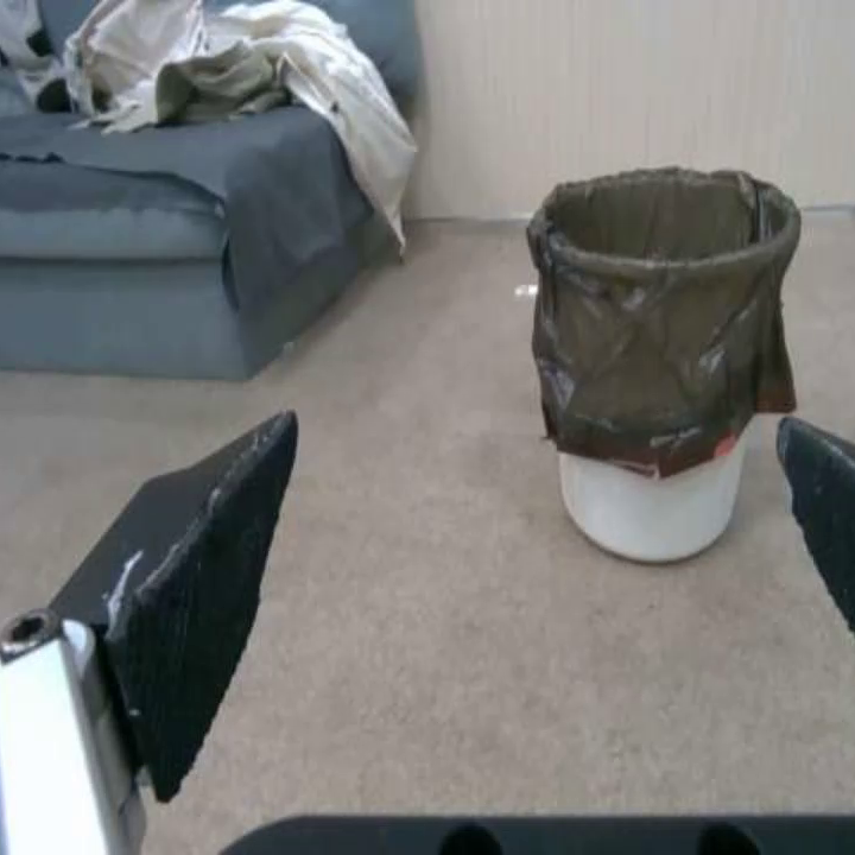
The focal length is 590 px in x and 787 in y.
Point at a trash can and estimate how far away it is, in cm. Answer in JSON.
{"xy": [675, 413], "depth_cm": 51.3}
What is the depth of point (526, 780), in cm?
42.6
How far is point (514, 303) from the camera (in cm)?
112.7
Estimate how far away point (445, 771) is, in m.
0.435
